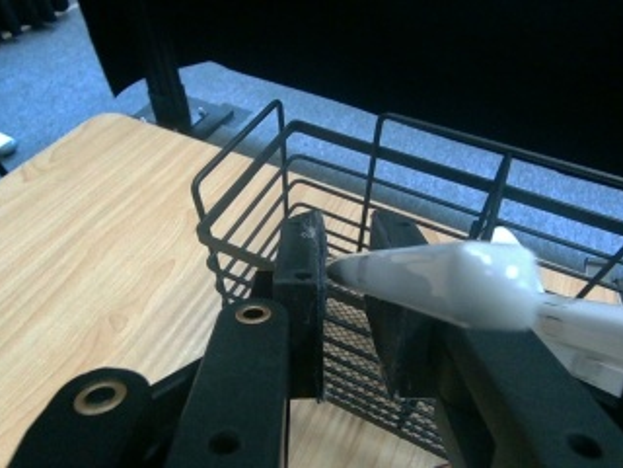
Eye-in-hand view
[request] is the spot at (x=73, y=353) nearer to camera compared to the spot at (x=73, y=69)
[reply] yes
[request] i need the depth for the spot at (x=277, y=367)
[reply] 6.1 cm
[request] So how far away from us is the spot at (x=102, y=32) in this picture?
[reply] 114.1 cm
